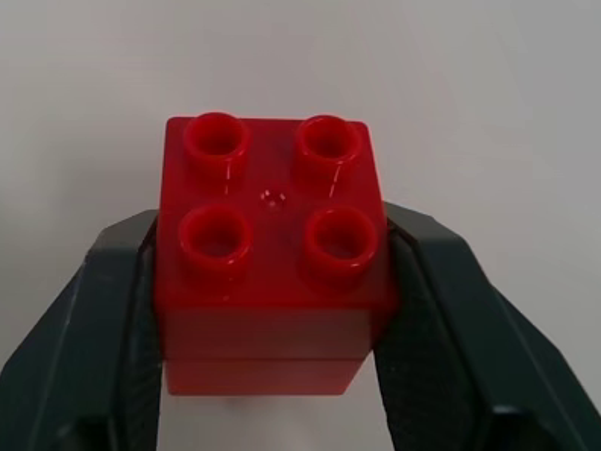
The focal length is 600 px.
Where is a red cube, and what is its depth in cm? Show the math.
Position in the image: (272, 246)
Endpoints: (157, 254), (389, 254)
Apparent span = 389 - 157 = 232 px
Actual span ≈ 3.0 cm
Depth = focal length × actual span / apparent span = 600 × 3.0 / 232 = 7.8 cm
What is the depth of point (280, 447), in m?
0.083
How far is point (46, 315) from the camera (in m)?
0.065
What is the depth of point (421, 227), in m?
0.078
